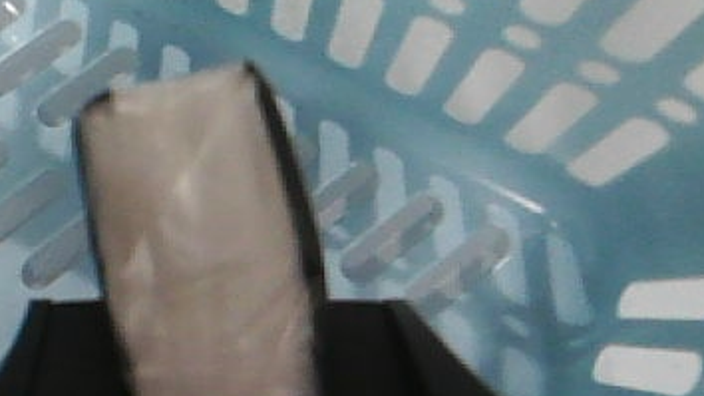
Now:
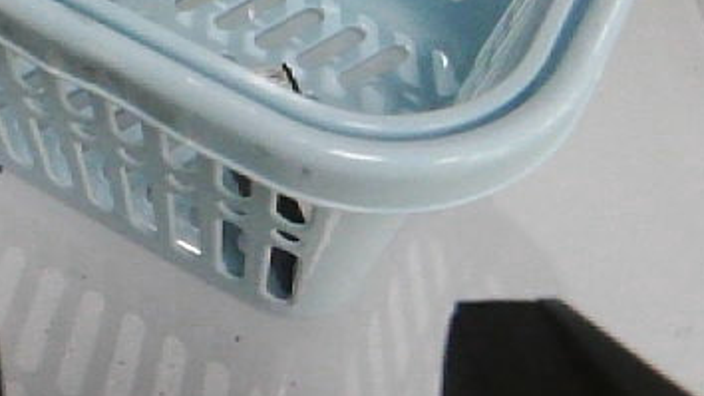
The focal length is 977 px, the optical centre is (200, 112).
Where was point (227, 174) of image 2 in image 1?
out of view
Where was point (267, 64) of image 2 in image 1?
hidden
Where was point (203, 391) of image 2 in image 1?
out of view
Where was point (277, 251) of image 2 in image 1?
out of view
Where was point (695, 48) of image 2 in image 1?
out of view
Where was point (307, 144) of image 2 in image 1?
out of view
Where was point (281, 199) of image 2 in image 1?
out of view
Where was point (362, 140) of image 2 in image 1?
out of view
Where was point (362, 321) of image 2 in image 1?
out of view
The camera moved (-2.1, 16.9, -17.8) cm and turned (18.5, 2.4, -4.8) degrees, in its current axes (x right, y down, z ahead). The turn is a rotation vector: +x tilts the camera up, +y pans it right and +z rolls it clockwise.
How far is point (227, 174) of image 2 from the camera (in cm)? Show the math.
Same point in image 1: out of view, so can't triangulate
Depth: about 30.5 cm
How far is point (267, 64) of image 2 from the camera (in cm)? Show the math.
Same point in image 1: hidden, so can't triangulate
Depth: about 44.9 cm
